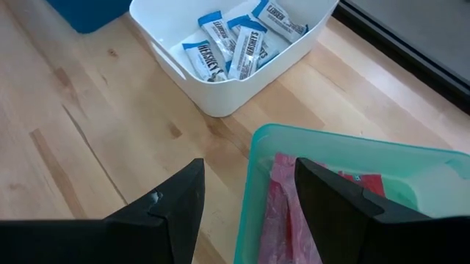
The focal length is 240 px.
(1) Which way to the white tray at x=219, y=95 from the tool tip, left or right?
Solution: Left.
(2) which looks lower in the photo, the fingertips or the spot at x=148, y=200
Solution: The spot at x=148, y=200.
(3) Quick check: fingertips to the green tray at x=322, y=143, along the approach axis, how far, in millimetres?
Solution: About 95 millimetres.
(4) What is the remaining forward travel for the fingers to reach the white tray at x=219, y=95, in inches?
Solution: About 5.0 inches.
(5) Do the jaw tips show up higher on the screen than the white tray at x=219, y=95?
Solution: No.
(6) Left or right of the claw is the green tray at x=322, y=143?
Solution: Right.
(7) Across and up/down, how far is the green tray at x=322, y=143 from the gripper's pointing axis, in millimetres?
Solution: Right: 66 millimetres, then down: 27 millimetres.
